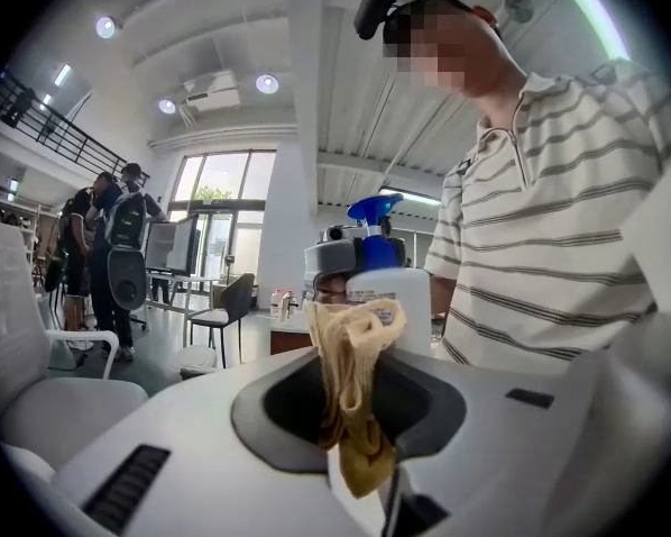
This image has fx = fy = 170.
(1) At what distance from the camera does the spot at (281, 272) appear (m)?
Solution: ~3.87 m
(2) Is it more than 0.038 m from the camera to the tan cloth at (355, 393)?
Solution: Yes
(3) Which is the more distant of the spot at (380, 293) and the spot at (218, 173)?
Solution: The spot at (218, 173)
(4) So is the spot at (313, 114) further from the camera than 2 m, would you say?
Solution: No
